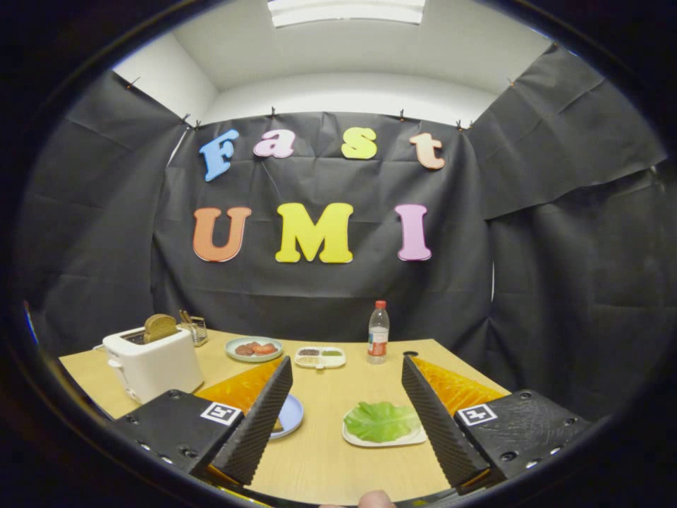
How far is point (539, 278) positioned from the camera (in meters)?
0.622

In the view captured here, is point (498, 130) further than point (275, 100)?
No

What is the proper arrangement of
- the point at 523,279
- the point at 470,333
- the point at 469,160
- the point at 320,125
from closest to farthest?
the point at 523,279
the point at 470,333
the point at 469,160
the point at 320,125

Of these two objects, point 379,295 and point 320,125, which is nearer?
point 379,295

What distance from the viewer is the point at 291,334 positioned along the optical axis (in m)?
0.978

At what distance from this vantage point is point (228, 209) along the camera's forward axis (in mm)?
1061

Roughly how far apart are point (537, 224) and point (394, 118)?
1049 mm

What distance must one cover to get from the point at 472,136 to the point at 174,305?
79.64 inches

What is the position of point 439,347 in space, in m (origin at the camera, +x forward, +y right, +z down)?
(0.732, 0.378, 0.409)

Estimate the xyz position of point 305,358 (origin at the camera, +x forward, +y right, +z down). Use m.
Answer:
(0.640, -0.110, 0.376)

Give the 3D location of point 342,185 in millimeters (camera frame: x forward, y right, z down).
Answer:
(1081, 15, -391)

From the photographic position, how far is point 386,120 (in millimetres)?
1111

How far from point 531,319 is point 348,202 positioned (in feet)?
3.402

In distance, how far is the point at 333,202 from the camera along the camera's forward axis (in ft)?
3.524

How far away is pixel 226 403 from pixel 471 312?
1126 millimetres

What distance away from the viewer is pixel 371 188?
1.081m

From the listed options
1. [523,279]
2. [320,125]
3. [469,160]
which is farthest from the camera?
[320,125]

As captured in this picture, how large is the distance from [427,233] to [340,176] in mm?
534

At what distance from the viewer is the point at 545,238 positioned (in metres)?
0.597

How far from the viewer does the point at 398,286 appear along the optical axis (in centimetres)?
101.1

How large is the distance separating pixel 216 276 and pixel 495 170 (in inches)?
60.02

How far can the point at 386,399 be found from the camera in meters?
0.410
